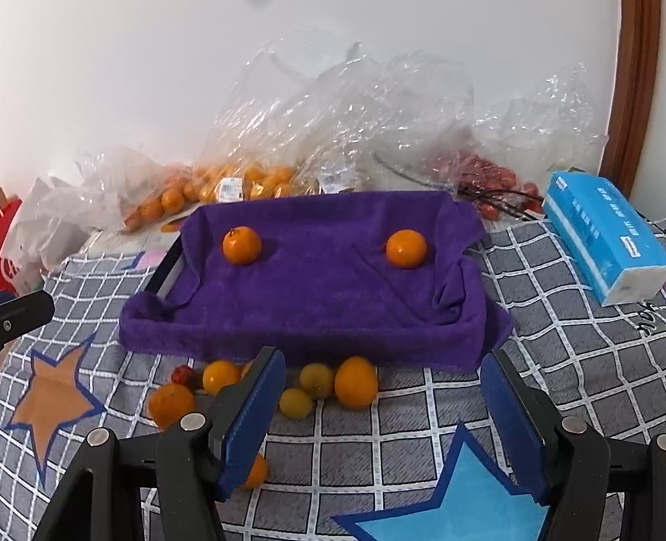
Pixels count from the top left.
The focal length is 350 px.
camera to the checked cloth located at (574,332) distance pls
(in cm) Digits only.
24
camera to point (174,46) distance pls
(in cm) Digits only.
44
camera to the purple towel located at (320,298) distance pls
(in cm) Digits only.
33
camera to point (394,37) distance pls
(in cm) Digits only.
41
camera to point (527,265) distance pls
(in cm) Digits only.
32
camera to point (371,292) distance pls
(in cm) Digits only.
32
